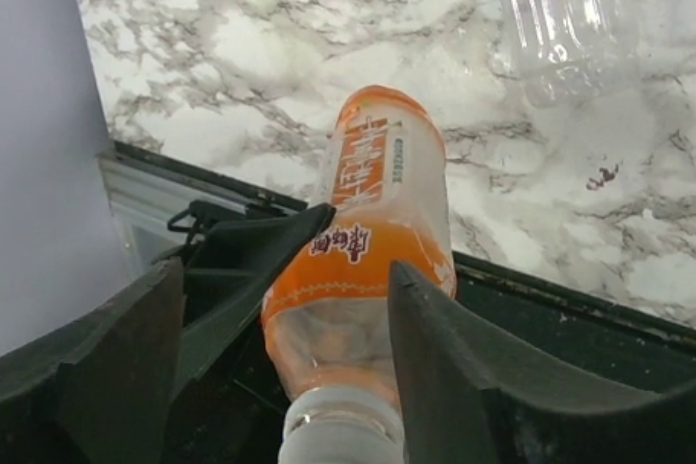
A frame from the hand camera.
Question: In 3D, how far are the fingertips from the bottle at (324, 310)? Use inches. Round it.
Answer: about 1 inch

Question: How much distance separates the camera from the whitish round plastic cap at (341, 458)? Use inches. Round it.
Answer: about 5 inches

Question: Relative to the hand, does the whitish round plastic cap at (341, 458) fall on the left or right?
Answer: right

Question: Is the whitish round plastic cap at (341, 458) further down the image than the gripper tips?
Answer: yes

